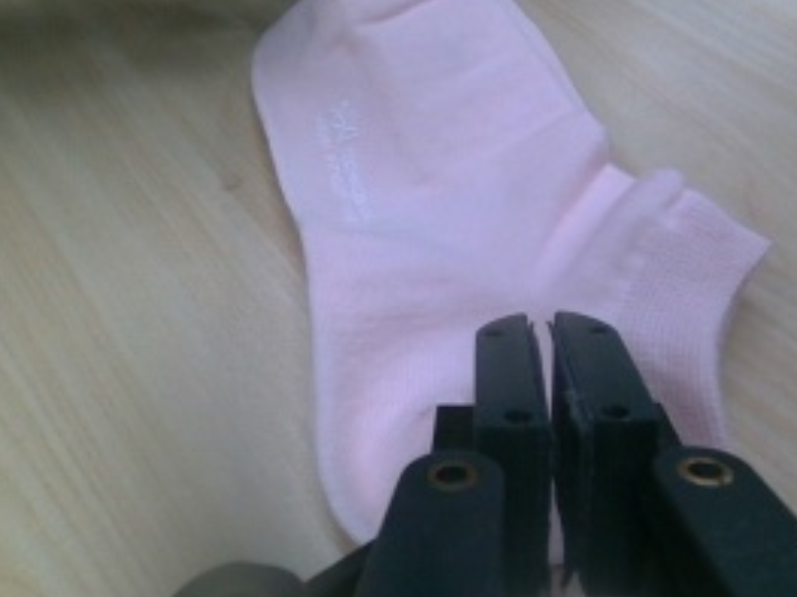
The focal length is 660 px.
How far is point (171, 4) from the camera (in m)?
0.221
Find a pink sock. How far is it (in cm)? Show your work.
Position in the image: (474, 216)
Edges: (310, 265), (698, 197)
Span in pixels = sqrt((698 - 310)^2 + (265 - 197)^2) = 394 px
Real span: about 9.0 cm
Distance from the camera = focal length * real span / span in pixels = 660 * 9.0 / 394 = 15.1 cm
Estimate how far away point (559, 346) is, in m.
0.091
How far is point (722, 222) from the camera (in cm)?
14.9
